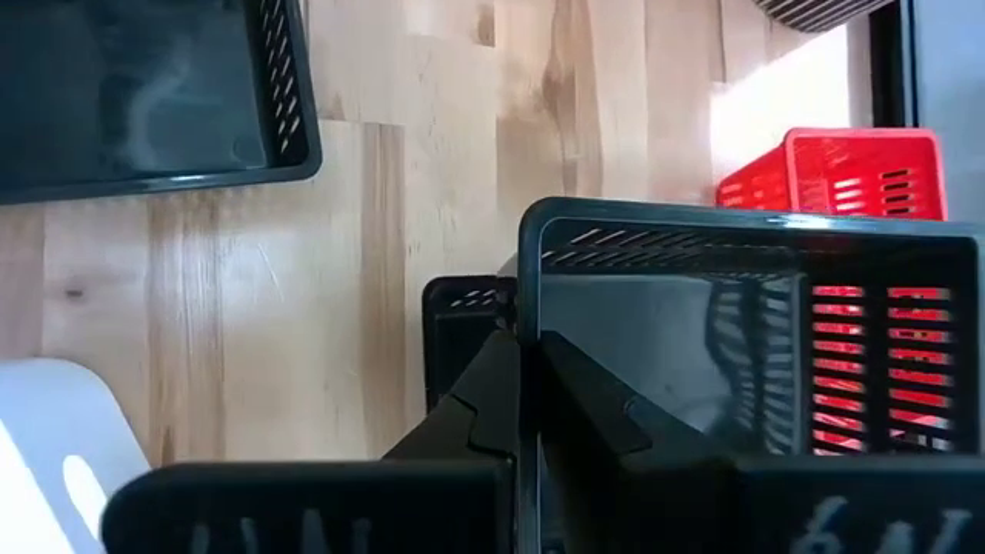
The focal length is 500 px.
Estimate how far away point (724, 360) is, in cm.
16.9
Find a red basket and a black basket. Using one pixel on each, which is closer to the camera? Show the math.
Red basket: pixel (839, 171), depth ≈ 27.6 cm
Black basket: pixel (785, 322), depth ≈ 17.3 cm
Compare the depths: 17.3 < 27.6
Answer: black basket
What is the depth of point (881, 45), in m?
0.325
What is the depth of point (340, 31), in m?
0.214
